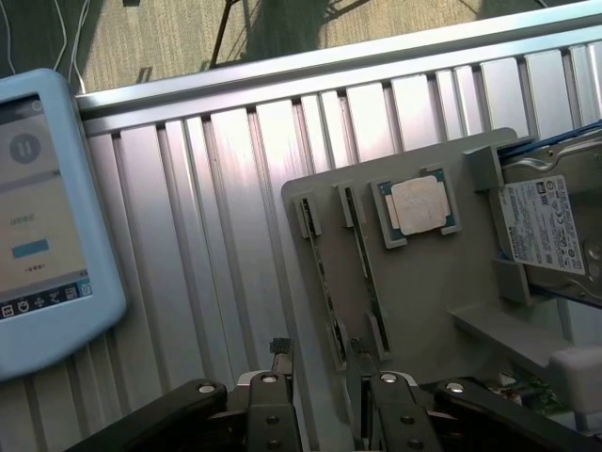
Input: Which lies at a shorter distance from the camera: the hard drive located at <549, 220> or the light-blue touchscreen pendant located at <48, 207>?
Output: The hard drive.
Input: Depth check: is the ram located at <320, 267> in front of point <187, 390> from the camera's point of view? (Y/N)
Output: N.
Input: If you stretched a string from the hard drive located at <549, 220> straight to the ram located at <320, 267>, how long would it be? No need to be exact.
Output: 17 centimetres.
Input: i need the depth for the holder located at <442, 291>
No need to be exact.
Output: 32 centimetres.
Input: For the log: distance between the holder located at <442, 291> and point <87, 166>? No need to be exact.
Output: 31 centimetres.
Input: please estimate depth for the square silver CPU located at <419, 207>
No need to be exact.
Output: 30 centimetres.
